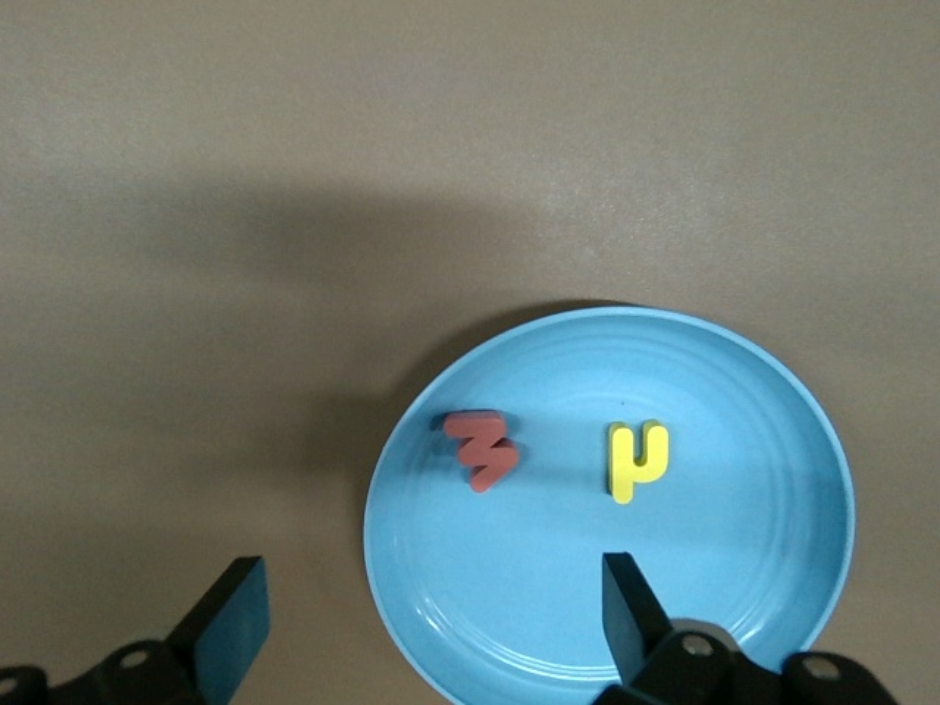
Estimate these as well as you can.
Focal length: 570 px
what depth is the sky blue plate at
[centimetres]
25.0
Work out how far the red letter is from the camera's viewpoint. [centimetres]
23.4
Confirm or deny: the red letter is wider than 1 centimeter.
Yes
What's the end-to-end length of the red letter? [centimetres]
3.2
